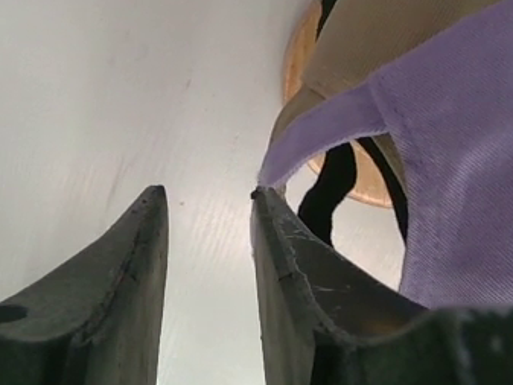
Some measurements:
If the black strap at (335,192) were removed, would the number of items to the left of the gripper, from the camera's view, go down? no
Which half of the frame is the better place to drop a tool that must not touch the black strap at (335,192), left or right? left
